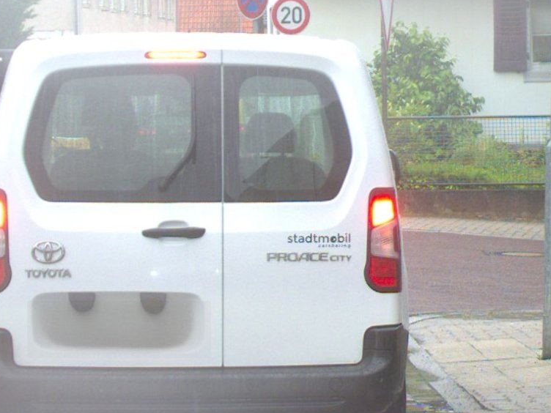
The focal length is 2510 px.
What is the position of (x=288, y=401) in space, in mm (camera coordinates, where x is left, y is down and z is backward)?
(-49, 745, -9661)

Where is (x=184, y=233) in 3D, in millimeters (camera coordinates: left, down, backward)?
(350, 106, -9681)

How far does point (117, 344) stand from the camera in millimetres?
9729

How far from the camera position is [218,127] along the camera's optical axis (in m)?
9.74

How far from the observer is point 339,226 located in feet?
32.0

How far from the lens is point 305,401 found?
9.68 meters

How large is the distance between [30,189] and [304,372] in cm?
127

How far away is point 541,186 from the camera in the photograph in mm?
28629

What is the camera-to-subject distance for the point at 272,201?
9.78 metres

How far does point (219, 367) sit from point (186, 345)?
0.16m

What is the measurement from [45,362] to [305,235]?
112 cm

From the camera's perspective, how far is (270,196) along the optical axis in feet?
32.0

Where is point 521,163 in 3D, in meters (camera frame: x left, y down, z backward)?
(-3.18, -0.55, -32.43)

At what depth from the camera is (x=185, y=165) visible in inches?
383

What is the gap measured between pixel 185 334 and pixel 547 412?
2.71 metres

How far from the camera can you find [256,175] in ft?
32.1
